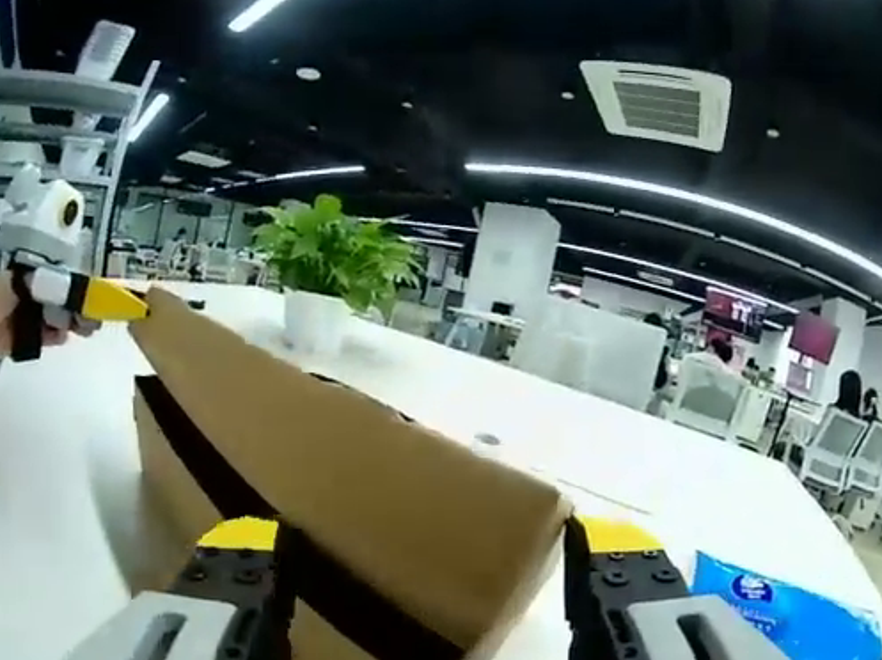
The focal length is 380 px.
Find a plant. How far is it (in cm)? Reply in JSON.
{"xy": [329, 254], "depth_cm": 70.6}
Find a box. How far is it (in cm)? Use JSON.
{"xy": [467, 534], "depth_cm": 7.6}
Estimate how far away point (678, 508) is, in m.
0.373
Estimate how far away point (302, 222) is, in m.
0.709
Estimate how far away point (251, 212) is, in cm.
514.9
